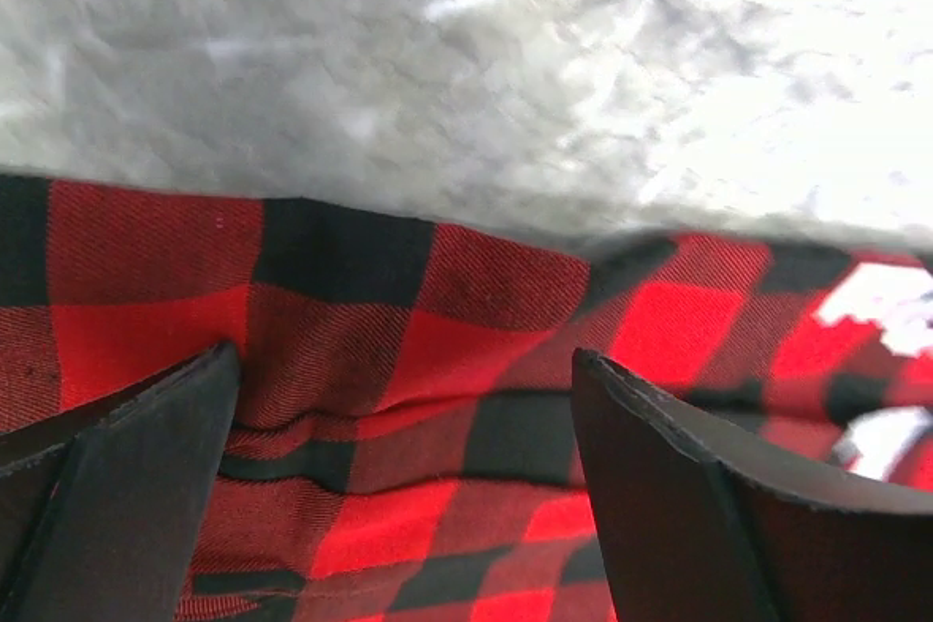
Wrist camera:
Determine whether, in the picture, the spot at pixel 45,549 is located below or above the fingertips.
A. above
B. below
B.
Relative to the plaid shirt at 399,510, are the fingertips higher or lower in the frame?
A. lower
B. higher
B.
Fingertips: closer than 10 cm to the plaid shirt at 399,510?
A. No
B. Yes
B.
